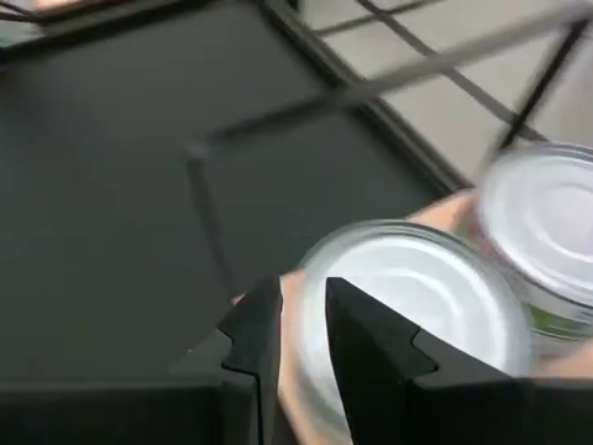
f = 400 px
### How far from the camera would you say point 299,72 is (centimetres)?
The depth is 45.4 cm.

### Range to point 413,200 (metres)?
I'd say 0.356 m.

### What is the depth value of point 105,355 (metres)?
That's 0.272 m.

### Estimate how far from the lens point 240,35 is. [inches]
Looks like 19.4 in.

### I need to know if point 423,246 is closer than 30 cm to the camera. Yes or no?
yes

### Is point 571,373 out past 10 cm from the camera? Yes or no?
yes

